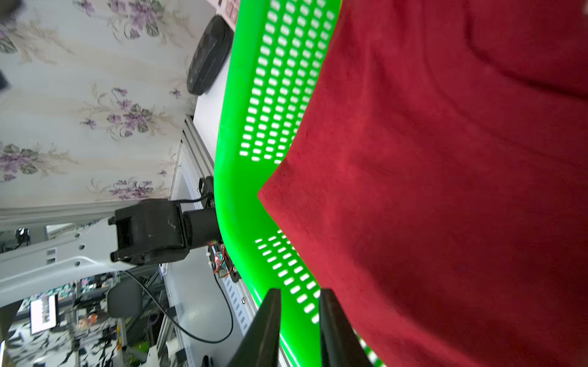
Please compute the straight-line distance between point (446, 75) and point (478, 83). Measure in millimeters.
roughly 14 mm
Please compute the straight-line distance between point (385, 124) and point (107, 107). Measure in millimeters.
roughly 575 mm
Please compute the straight-line distance between point (282, 106) and point (106, 173). Measure in millimeters.
roughly 590 mm
Estimate the camera's range to point (385, 124). Measure in millimeters.
Looks like 129 mm.
Depth check: is point (107, 107) in front of point (332, 65) from the camera's point of view?
No
Checking: how far is point (446, 75) from my camera right now in millimeters?
Approximately 107 mm.
Is point (478, 83) or point (106, 173) the nearer one?
That's point (478, 83).
